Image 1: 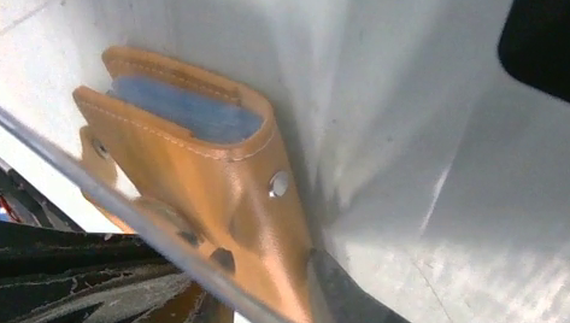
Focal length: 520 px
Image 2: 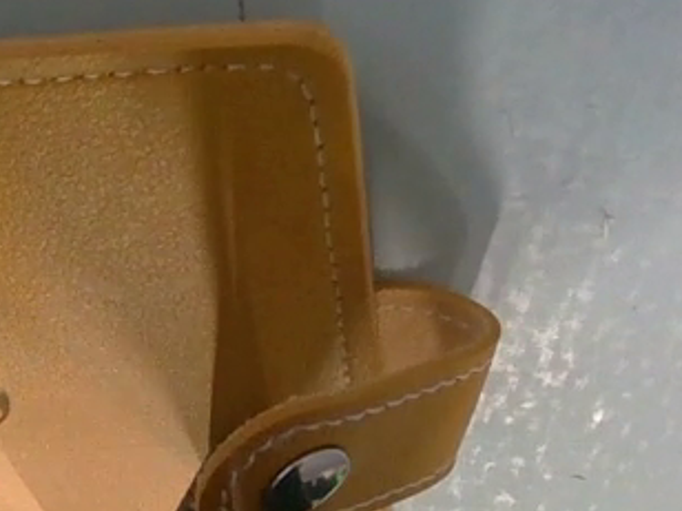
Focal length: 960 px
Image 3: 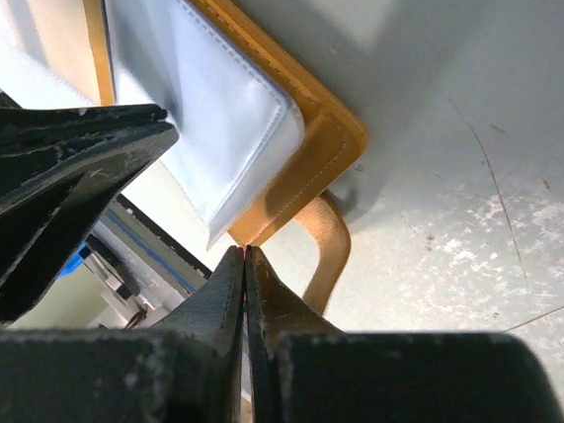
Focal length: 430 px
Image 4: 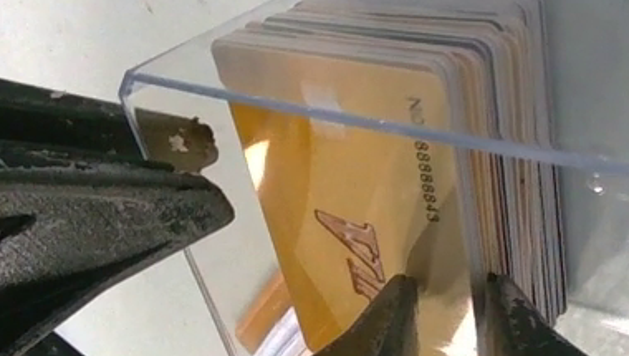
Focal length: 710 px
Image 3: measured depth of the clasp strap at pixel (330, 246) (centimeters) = 13
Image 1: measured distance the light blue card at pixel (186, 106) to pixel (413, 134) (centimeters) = 7
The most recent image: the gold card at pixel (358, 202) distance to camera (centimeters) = 14
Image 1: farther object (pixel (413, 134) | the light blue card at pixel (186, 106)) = light blue card at pixel (186, 106)
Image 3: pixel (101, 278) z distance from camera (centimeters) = 91
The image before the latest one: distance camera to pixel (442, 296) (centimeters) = 13
